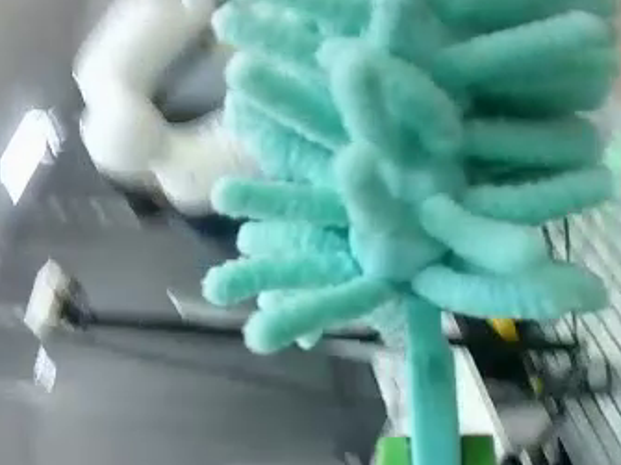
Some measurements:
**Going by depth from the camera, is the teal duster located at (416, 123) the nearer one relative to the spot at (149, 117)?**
Yes.

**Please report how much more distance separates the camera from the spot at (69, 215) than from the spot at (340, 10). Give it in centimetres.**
432.6

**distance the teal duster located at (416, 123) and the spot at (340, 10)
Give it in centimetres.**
2.8

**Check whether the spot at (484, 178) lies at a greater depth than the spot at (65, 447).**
No.

